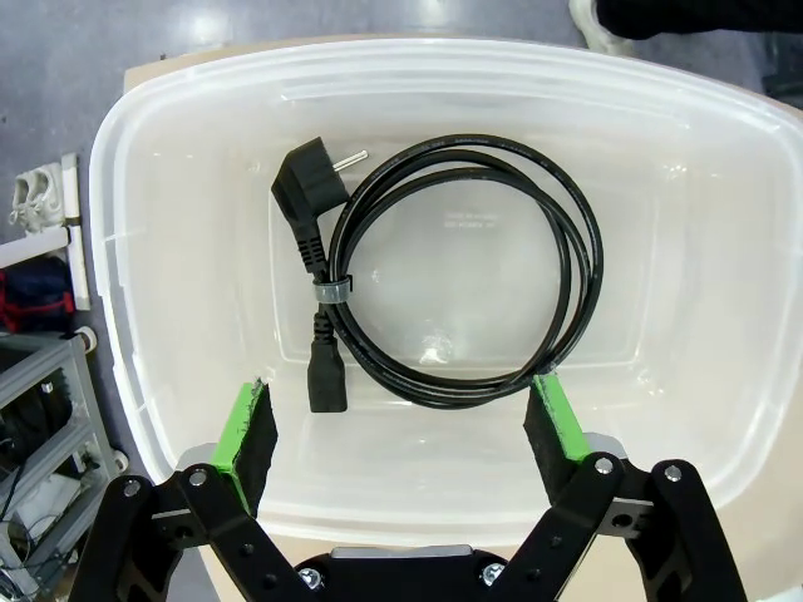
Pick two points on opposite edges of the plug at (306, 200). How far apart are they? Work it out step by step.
True span ≈ 3.3 cm
Edge pixels: (271, 188), (330, 209)
Span in the image = √((330 − 271)² + (209 − 188)²) = 63 px
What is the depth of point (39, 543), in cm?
92.7
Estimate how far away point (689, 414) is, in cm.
24.2
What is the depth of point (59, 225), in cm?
113.2
